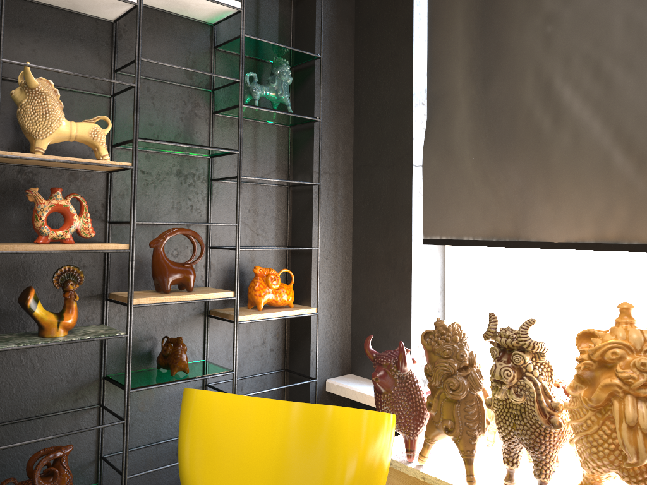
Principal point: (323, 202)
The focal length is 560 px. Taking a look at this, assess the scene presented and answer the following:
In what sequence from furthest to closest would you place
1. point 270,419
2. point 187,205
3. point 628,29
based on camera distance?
1. point 187,205
2. point 628,29
3. point 270,419

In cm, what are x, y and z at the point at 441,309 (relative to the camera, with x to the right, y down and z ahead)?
(63, 57, 299)

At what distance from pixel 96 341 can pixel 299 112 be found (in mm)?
1559

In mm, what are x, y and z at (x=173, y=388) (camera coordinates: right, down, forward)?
(-707, 880, 2633)

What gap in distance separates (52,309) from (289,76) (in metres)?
1.58

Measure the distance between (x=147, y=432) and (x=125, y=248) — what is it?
0.92m

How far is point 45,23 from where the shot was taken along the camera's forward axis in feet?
7.57

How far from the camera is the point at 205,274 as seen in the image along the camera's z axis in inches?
109

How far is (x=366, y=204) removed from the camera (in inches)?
122

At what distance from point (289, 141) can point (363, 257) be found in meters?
0.76

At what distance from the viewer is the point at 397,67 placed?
298 centimetres

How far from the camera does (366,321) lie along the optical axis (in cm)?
307

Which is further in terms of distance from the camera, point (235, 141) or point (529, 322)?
point (235, 141)

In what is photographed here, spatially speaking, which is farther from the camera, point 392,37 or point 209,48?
point 392,37

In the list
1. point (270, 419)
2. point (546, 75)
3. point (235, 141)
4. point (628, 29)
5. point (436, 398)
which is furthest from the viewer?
point (235, 141)

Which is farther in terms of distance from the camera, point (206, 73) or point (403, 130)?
point (403, 130)

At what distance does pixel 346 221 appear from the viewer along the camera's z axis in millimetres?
3153

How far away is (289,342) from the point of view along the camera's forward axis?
122 inches

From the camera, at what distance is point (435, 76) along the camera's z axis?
279 centimetres

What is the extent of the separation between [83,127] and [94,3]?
1.74ft

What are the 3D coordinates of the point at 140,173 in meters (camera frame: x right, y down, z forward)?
(-0.84, -0.13, 2.56)

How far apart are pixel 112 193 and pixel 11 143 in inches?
17.2

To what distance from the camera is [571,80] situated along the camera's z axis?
2257mm
